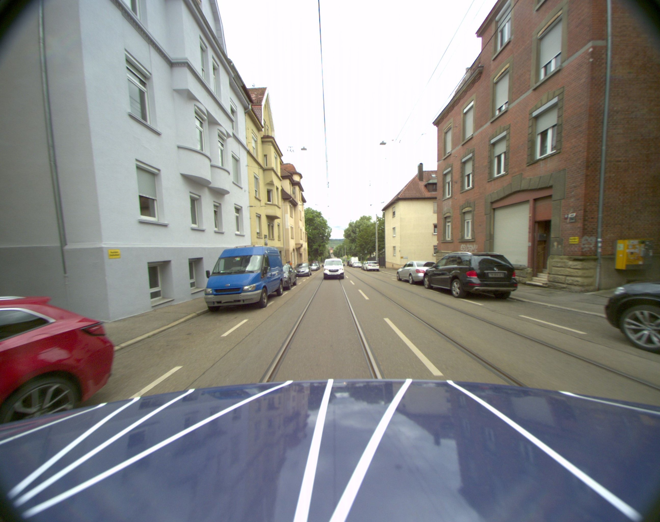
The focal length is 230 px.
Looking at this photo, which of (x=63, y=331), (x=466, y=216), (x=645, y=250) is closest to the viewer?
(x=63, y=331)

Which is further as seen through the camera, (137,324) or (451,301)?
(451,301)

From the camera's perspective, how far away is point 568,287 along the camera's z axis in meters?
8.72

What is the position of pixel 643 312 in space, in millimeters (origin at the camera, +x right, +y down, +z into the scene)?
(5022, 775, 3723)

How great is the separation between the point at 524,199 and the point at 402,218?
64.0ft

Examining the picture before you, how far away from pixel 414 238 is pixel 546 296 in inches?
868

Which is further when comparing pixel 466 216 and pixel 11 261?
pixel 466 216

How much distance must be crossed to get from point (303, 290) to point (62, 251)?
31.7 feet

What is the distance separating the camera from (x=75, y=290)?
6.06m

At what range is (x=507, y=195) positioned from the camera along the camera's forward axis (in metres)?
11.6

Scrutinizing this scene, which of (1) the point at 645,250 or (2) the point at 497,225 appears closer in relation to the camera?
(1) the point at 645,250

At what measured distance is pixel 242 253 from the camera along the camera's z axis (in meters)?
8.88

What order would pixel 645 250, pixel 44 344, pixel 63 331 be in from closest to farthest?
pixel 44 344 < pixel 63 331 < pixel 645 250

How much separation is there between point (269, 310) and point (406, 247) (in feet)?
82.8

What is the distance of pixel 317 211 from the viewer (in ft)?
214

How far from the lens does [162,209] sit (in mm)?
8424

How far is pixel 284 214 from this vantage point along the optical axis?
33.0 metres

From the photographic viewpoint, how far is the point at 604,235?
818cm

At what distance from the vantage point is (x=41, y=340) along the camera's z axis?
2311mm

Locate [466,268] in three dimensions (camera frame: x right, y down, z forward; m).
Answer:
(4.93, 0.19, 8.42)

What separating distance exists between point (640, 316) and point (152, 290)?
12.5 m

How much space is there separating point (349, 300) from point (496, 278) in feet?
17.6

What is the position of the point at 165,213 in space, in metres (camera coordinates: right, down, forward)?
(-6.13, -1.83, 8.58)
